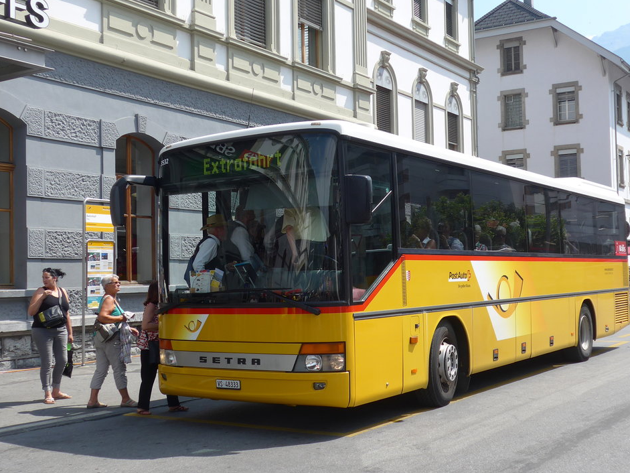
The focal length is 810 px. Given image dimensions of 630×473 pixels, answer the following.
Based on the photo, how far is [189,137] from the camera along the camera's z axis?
15.9m

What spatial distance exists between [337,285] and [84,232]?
6746 millimetres

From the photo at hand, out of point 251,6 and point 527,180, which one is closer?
point 527,180

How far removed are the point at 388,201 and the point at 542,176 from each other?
486 cm

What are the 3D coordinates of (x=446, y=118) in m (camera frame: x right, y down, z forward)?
(4.39, -3.91, 26.82)

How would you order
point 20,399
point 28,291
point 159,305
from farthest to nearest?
point 28,291 → point 20,399 → point 159,305

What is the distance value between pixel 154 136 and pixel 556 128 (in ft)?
110

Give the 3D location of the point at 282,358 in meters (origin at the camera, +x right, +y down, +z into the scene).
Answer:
(-0.31, 1.14, 7.57)

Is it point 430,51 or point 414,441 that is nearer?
point 414,441

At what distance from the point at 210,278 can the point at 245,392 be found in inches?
46.4

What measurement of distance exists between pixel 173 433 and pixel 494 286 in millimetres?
4590

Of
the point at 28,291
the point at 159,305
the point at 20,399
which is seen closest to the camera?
the point at 159,305

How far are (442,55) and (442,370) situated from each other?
1912 cm

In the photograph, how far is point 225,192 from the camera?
8155mm

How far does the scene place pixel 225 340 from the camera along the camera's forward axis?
7.93 metres

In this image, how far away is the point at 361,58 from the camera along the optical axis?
835 inches

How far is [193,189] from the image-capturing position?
848 centimetres

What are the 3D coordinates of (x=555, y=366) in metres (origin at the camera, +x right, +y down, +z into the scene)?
(3.91, 2.11, 12.98)

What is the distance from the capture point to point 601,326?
1463cm

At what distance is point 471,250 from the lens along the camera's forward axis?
993cm

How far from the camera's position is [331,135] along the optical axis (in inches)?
301

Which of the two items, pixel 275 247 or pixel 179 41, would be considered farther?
pixel 179 41

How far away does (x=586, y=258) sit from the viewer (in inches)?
548
